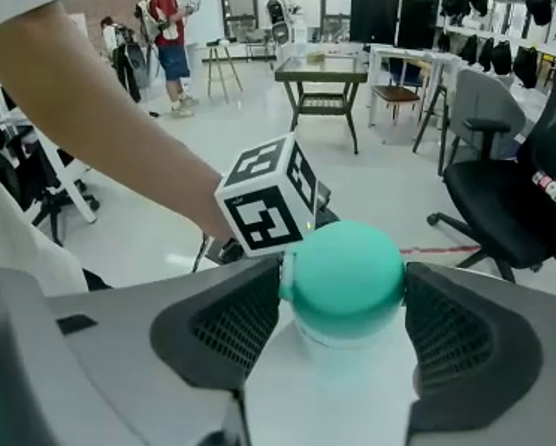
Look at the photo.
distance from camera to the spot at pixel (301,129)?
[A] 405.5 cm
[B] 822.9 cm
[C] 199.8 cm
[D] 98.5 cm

C

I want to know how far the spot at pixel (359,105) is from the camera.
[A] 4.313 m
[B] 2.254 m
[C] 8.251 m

B

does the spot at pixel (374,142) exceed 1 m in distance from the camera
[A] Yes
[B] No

A

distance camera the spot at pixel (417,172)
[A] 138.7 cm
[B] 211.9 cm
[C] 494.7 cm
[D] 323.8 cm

A

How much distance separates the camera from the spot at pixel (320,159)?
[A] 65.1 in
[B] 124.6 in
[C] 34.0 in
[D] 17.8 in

A

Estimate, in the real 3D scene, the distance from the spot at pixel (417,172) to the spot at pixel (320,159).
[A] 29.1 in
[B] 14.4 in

A

